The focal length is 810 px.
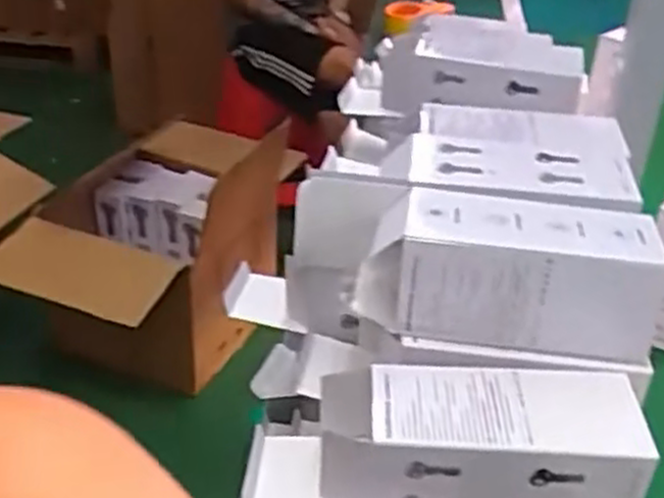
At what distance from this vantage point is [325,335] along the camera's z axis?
2.082 feet

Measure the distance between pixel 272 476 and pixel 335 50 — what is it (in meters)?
1.671

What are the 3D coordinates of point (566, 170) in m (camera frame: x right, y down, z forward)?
(0.171, -0.057, 0.587)

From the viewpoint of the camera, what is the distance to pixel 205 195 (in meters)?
1.905

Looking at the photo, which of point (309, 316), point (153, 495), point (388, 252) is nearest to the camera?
point (153, 495)

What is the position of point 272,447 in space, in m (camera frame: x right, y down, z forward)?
(-0.040, 0.135, 0.557)

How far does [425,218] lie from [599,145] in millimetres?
178

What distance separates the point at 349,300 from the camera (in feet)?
1.754

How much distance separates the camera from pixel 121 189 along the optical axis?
194.5 centimetres

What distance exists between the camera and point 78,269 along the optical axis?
5.532 ft

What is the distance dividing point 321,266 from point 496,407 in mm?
176

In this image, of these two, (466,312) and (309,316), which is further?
(309,316)

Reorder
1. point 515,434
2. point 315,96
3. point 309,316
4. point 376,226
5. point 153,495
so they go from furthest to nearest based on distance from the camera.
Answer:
point 315,96 > point 309,316 > point 376,226 > point 515,434 > point 153,495

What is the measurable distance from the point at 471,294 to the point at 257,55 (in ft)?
5.857

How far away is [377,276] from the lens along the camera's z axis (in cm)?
52.0

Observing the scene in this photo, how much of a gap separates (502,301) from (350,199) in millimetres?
130

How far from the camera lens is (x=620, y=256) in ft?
1.600

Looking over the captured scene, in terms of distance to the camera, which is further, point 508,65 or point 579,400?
point 508,65

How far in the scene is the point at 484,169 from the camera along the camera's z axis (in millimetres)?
586

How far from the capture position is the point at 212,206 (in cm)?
177.0

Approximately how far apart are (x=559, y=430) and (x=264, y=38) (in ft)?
6.465

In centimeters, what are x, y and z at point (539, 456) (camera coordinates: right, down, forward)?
(11.7, 11.8, 45.7)

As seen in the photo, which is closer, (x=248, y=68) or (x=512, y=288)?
(x=512, y=288)
